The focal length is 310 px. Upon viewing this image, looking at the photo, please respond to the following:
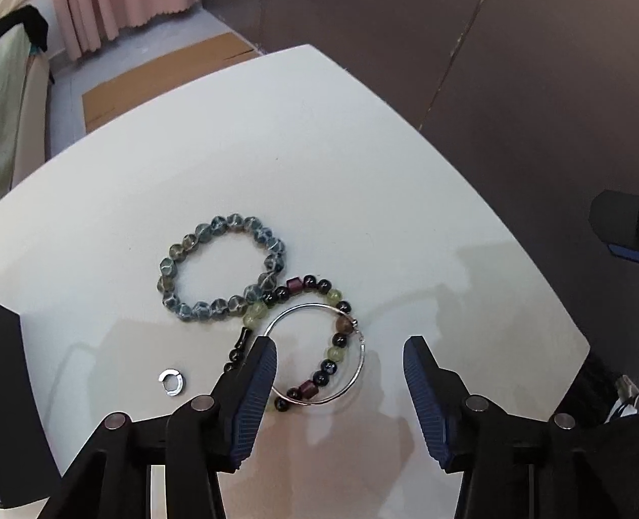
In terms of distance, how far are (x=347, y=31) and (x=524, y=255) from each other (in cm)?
71.4

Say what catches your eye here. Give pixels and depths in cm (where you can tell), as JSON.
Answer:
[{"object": "thin silver bangle", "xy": [361, 356]}, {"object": "white table", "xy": [235, 154], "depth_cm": 19.4}, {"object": "grey-blue beaded bracelet", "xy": [222, 268]}, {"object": "small silver ring", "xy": [173, 381]}]

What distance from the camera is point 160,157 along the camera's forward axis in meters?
0.19

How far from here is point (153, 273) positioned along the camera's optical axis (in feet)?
0.52

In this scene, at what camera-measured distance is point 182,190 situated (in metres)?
0.18

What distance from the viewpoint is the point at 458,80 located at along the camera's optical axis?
47.2 centimetres

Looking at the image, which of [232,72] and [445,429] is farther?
[232,72]

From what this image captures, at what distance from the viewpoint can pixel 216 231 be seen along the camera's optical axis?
0.556ft

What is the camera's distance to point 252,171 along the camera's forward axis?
0.19 metres

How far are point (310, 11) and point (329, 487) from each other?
0.97 m

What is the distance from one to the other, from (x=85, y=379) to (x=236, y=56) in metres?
1.19

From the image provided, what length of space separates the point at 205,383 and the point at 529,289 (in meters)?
0.20

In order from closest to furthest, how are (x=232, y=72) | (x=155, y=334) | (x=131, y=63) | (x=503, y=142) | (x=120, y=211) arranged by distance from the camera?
(x=155, y=334) < (x=120, y=211) < (x=232, y=72) < (x=503, y=142) < (x=131, y=63)

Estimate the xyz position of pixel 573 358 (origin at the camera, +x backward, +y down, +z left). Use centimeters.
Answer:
(-15.2, 6.8, -17.3)

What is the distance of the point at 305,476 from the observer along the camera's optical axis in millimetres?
123

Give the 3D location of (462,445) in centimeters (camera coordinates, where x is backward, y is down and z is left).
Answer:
(-6.1, 4.6, -3.5)

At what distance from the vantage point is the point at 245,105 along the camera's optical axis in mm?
215
